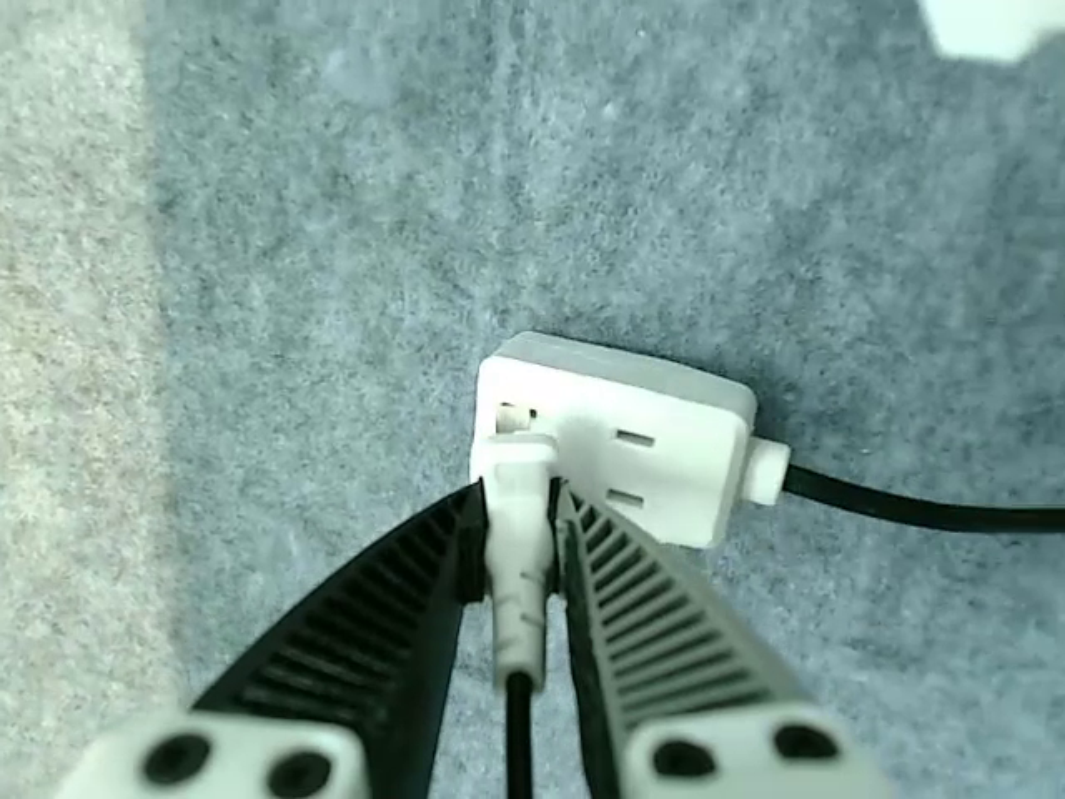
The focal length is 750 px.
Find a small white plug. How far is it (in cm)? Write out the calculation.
Location: (511, 461)
Opposite edges: (507, 679), (515, 434)
Apparent size = sqrt((515 - 507)^2 + (679 - 434)^2) = 245 px
Real size ≈ 4.2 cm
Distance = focal length * real size / apparent size = 750 * 4.2 / 245 = 12.9 cm
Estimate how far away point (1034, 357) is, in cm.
14.7
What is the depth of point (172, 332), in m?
0.174
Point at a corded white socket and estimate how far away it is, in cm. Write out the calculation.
Location: (653, 431)
Opposite edges: (477, 395), (780, 485)
Apparent size = sqrt((780 - 477)^2 + (485 - 395)^2) = 316 px
Real size ≈ 6.1 cm
Distance = focal length * real size / apparent size = 750 * 6.1 / 316 = 14.5 cm
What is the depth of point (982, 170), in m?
0.138
